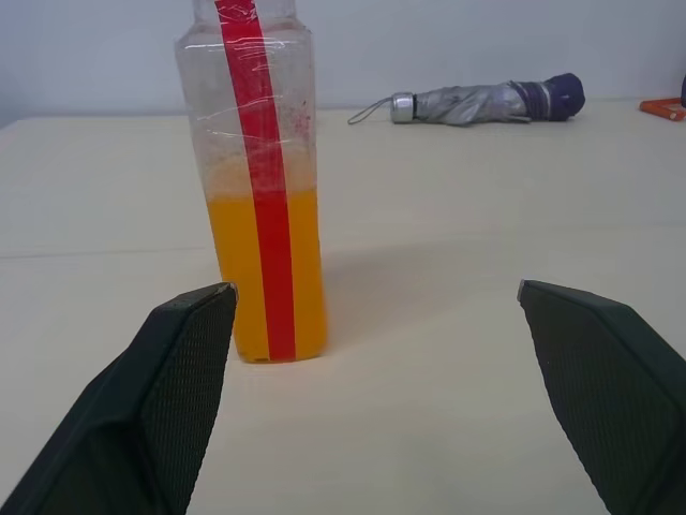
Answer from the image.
Depth check: which is nearer the camera, point (457, 103) or point (312, 193)?
Answer: point (312, 193)
Along the viewing direction, how far away is the bottle at (257, 181) (inches)?
Answer: 6.1 in
Can you tell me which is farther away, point (642, 324) or point (222, 227)?
Answer: point (222, 227)
Could you estimate how far point (273, 323) is from the camera (inches)?
Answer: 7.3 in
Taking depth into account, what's the distance between point (642, 324) and the bottle at (257, 181) (inches)?
Answer: 4.9 in
